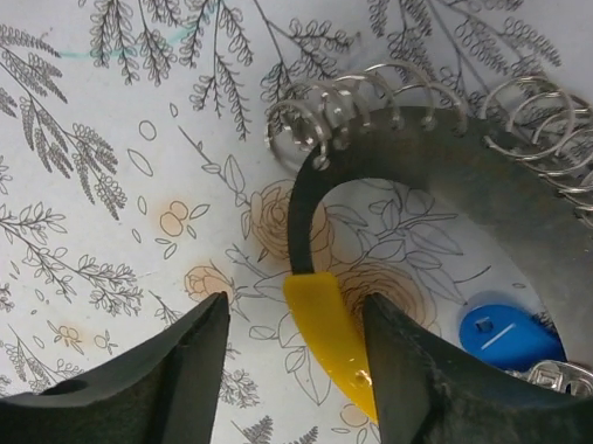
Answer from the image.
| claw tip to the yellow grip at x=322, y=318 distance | 0.4 in |
